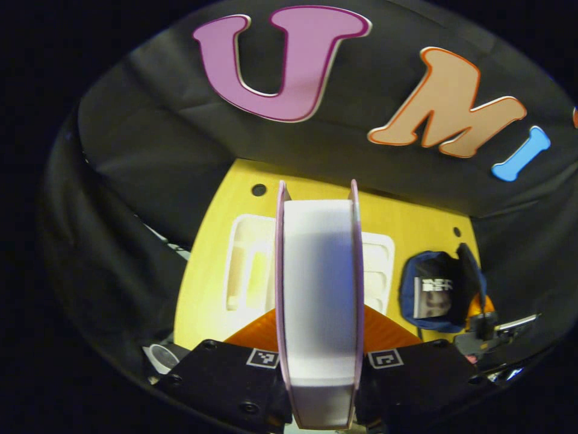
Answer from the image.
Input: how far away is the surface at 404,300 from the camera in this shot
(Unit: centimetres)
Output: The depth is 45.7 centimetres.
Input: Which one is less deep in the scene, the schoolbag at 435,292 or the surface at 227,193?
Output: The schoolbag at 435,292 is closer.
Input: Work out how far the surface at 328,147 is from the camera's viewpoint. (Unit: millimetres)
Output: Roughly 420 millimetres.
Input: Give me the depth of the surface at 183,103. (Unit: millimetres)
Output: Roughly 317 millimetres from the viewpoint.
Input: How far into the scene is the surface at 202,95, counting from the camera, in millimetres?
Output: The depth is 303 millimetres.
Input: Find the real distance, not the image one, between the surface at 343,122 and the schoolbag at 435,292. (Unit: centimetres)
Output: Looks like 58.3 centimetres.
